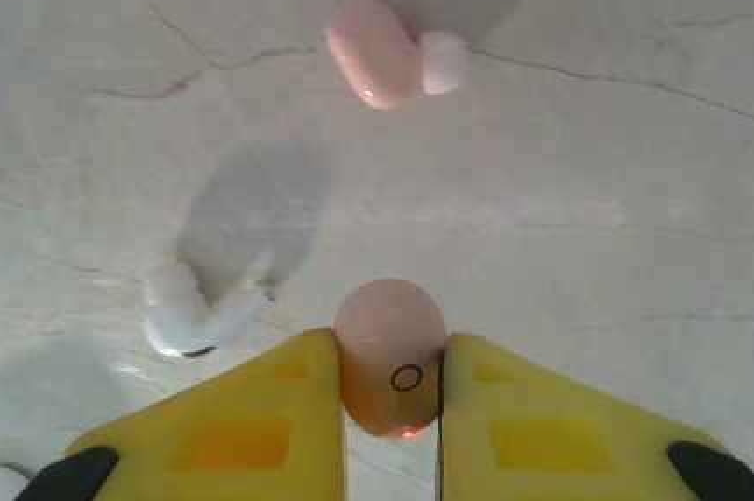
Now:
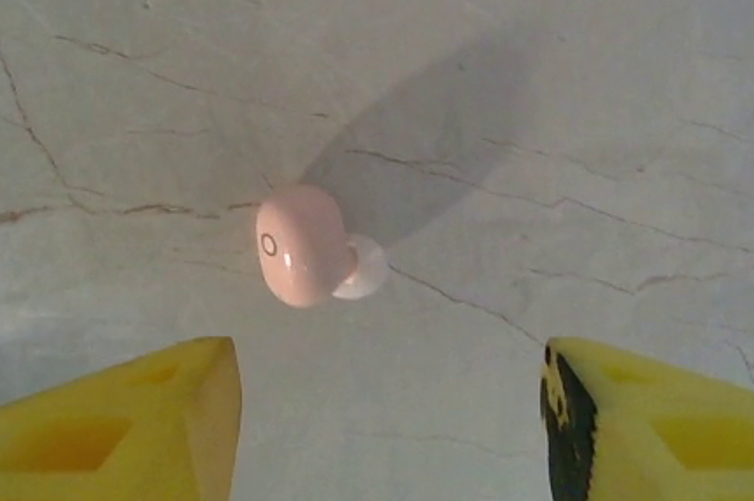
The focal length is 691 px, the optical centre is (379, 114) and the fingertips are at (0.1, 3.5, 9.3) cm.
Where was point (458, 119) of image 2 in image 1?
out of view
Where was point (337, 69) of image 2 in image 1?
out of view
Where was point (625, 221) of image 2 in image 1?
out of view
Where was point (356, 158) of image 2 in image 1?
out of view
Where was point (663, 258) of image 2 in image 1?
out of view
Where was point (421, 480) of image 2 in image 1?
[627, 270]
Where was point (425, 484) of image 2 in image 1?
[633, 273]
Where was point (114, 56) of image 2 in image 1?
out of view
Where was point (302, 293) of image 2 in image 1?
[382, 99]
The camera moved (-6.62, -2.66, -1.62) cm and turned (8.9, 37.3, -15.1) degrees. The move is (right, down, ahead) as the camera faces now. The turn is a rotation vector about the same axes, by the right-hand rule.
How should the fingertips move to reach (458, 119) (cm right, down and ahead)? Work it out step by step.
Same point in image 1: out of view, so can't triangulate
Estimated depth ≈ 13.6 cm
Right of the camera = (x − centre x) × depth / focal length = (458 − 379) × 13.6 / 691 = 1.6 cm
Down from the camera = (y − centre y) × depth / focal length = (119 − 114) × 13.6 / 691 = 0.1 cm
From the fingertips = (right, down, depth) − fingertips = (1.6, 0.1, 13.6) − (0.1, 3.5, 9.3) = (1.5, -3.4, 4.3) cm
Between the fingers? no
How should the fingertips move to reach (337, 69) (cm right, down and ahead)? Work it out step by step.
Same point in image 1: out of view, so can't triangulate
Estimated depth ≈ 12.5 cm
Right of the camera = (x − centre x) × depth / focal length = (337 − 379) × 12.5 / 691 = -0.8 cm
Down from the camera = (y − centre y) × depth / focal length = (69 − 114) × 12.5 / 691 = -0.8 cm
From the fingertips = (right, down, depth) − fingertips = (-0.8, -0.8, 12.5) − (0.1, 3.5, 9.3) = (-0.9, -4.3, 3.2) cm
Between the fingers? no
